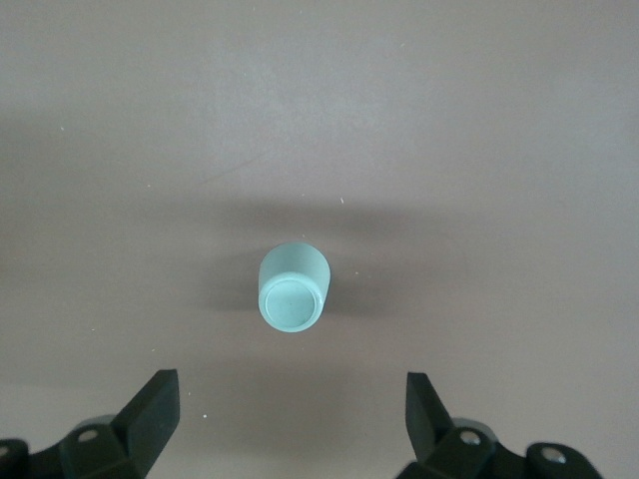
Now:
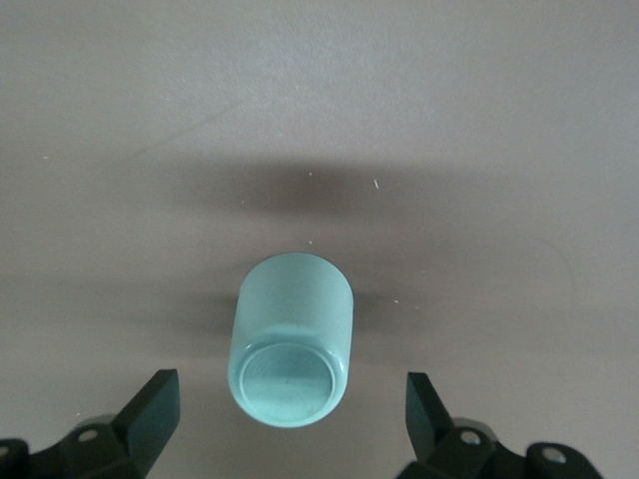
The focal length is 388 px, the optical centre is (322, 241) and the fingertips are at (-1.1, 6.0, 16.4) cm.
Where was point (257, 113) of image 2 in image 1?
[275, 161]
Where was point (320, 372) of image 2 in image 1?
[307, 297]
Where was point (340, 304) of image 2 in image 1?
[322, 271]
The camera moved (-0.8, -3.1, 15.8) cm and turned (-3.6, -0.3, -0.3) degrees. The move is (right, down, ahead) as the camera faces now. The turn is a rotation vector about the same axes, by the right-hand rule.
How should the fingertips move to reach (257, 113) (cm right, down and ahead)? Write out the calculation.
In image 1: (275, 161)
Lens distortion: small
Without the rotation = (275, 161) rotated by (3.6, 0.3, 0.3) degrees = (277, 135)
Parallax in y = 135 - 113 = 22 px
Pixels from centre = 135 - 241 = -106 px
Depth = (focal length · move down - pixels from centre · move ahead) / parallax = (388 · (-3.1) - (-106) · 15.8) / 22 = (-1202.8 - (-1674.8)) / 22 = 472 / 22 = 21.5 cm
Right of the camera = (x - centre x) · depth / focal length = (257 - 322) · 21.5 / 388 = -3.6 cm
Down from the camera = (y - centre y) · depth / focal length = (113 - 241) · 21.5 / 388 = -7.1 cm
Offset = (right, down, depth) - fingertips = (-3.6, -7.1, 21.5) - (-1.1, 6.0, 16.4) = (-2.5, -13.1, 5.1) cm
Is that point where the fingertips would close? no
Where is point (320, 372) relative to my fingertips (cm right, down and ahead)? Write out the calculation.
In image 1: (307, 297)
Lens distortion: small
Without the rotation = (307, 297) rotated by (3.6, 0.3, 0.3) degrees = (309, 272)
Parallax in y = 272 - 372 = -100 px
Pixels from centre = 272 - 241 = 31 px
Depth = (focal length · move down - pixels from centre · move ahead) / parallax = (388 · (-3.1) - 31 · 15.8) / (-100) = (-1202.8 - 489.8) / (-100) = -1692.6 / (-100) = 16.9 cm
Right of the camera = (x - centre x) · depth / focal length = (320 - 322) · 16.9 / 388 = -0.1 cm
Down from the camera = (y - centre y) · depth / focal length = (372 - 241) · 16.9 / 388 = 5.7 cm
Offset = (right, down, depth) - fingertips = (-0.1, 5.7, 16.9) - (-1.1, 6.0, 16.4) = (1.0, -0.3, 0.5) cm
Is that point where the fingertips would close? maybe
